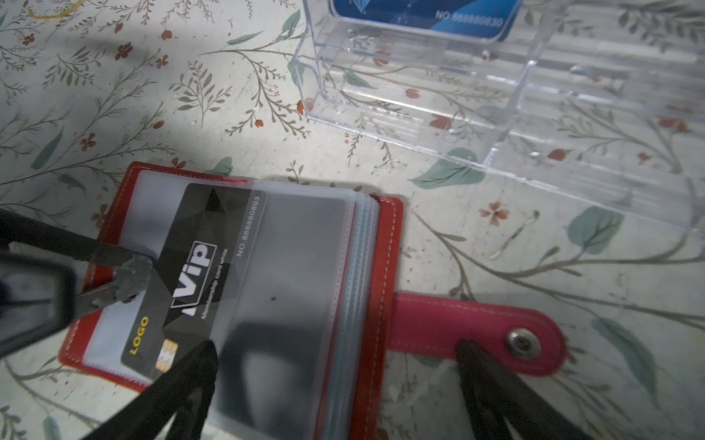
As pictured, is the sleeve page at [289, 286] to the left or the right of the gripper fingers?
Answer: left
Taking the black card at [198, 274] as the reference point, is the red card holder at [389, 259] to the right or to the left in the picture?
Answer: right
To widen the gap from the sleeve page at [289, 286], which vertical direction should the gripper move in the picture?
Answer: down
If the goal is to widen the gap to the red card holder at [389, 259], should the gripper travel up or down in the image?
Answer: down
